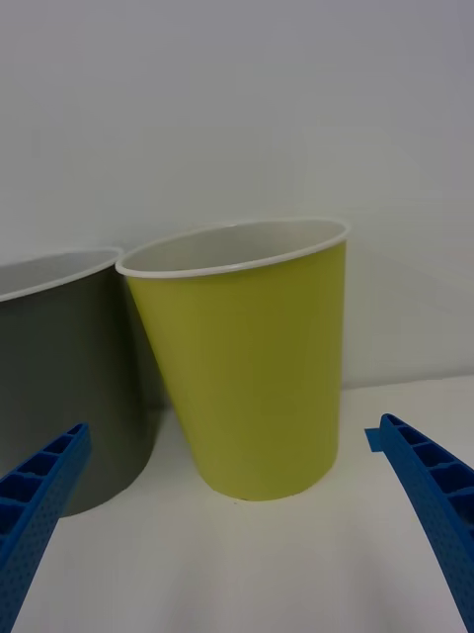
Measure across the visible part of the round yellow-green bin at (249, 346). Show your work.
Physical size ≈ 27.9 cm
Edges: (230, 226), (250, 498)
Apparent size = sqrt((250 - 230)^2 + (498 - 226)^2) = 273 px
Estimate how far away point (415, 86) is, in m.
0.380
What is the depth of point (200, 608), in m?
0.279
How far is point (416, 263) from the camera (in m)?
0.443
